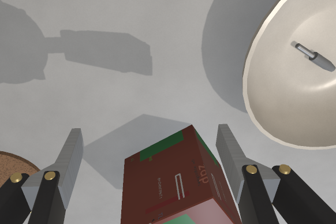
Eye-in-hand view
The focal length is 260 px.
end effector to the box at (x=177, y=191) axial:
0.8 cm.
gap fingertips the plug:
14.4 cm.
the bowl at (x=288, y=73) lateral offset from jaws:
Right 11.4 cm.
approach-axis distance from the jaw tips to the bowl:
6.9 cm.
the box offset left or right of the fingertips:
Right 2.0 cm.
